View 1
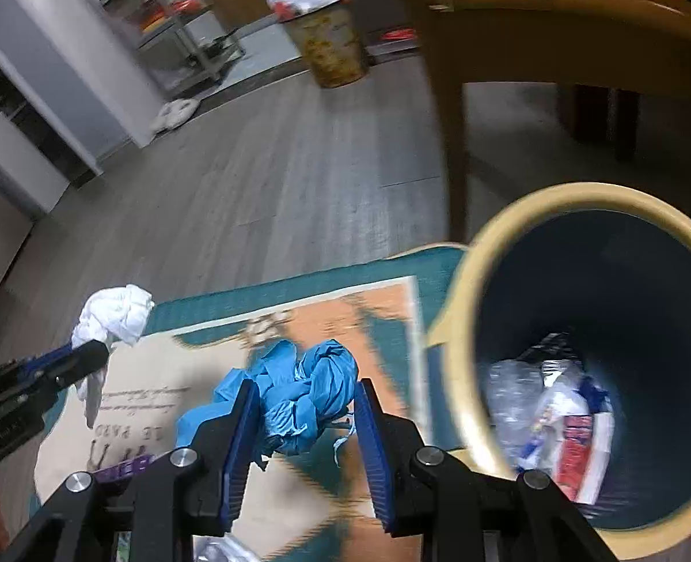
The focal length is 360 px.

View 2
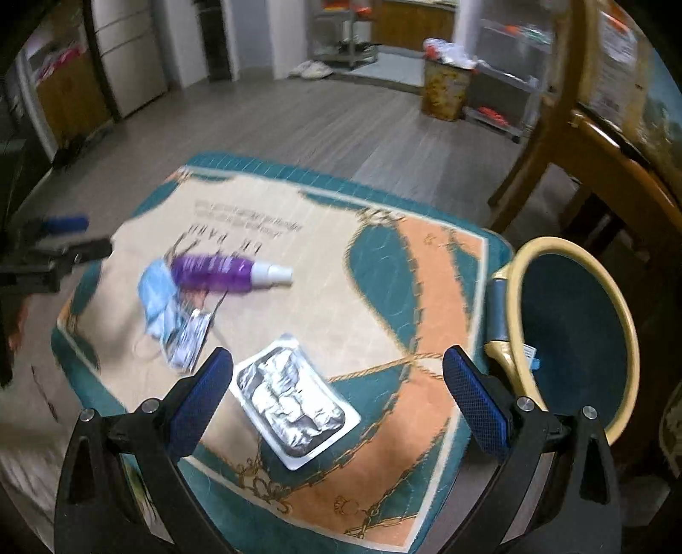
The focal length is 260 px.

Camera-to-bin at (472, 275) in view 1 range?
23.3 centimeters

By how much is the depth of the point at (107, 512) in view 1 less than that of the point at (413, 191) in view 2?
62.7 centimeters

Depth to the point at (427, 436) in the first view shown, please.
20.8 centimeters

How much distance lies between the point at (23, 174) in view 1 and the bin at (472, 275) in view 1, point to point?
286.6 centimeters

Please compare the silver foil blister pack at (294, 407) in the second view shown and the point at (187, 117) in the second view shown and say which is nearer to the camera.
the silver foil blister pack at (294, 407) in the second view shown

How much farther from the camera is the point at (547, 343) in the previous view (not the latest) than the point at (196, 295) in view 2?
12.3 centimeters

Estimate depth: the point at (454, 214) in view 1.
40.5 centimeters

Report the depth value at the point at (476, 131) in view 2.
96.5 centimeters

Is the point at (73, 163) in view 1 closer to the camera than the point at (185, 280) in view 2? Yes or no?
no

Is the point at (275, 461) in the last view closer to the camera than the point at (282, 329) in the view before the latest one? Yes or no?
yes

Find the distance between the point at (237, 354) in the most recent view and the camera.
21.2 centimeters

